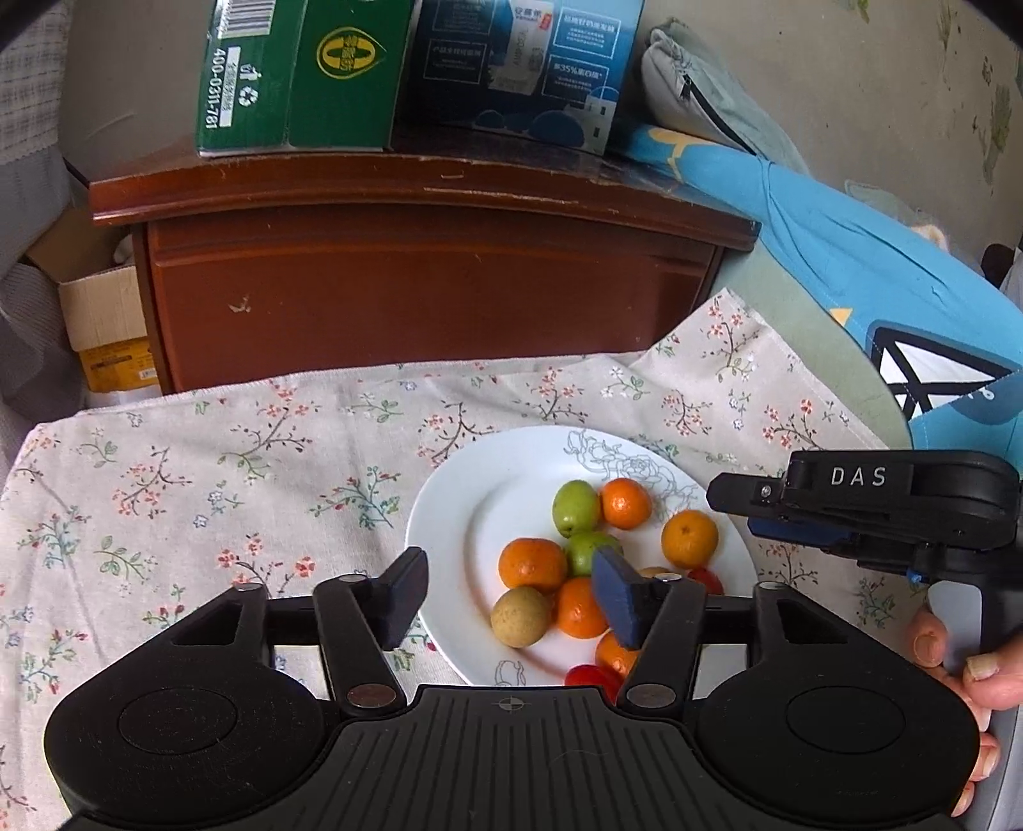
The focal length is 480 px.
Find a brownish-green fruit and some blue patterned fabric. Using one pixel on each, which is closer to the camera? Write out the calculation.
Brownish-green fruit: at (522, 615), depth ≈ 19.6 cm
Blue patterned fabric: at (864, 256), depth ≈ 25.7 cm
Depths: 19.6 < 25.7
Closer to the camera: brownish-green fruit
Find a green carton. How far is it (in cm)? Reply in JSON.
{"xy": [301, 71], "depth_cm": 17.3}
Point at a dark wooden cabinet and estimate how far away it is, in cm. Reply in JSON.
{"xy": [416, 282], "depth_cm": 29.9}
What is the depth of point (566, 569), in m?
0.224
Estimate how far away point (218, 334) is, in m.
0.265
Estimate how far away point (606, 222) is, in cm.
29.5
